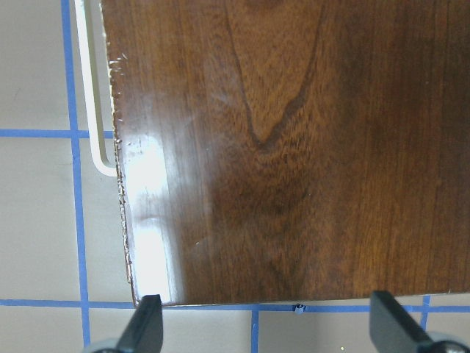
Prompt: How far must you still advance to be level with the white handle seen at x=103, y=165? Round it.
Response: 0.13 m

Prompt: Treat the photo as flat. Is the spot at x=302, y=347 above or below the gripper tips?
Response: below

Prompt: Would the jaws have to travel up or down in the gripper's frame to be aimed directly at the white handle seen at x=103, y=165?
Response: up

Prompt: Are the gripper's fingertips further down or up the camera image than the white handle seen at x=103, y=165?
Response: down

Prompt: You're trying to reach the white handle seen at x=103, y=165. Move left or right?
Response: left

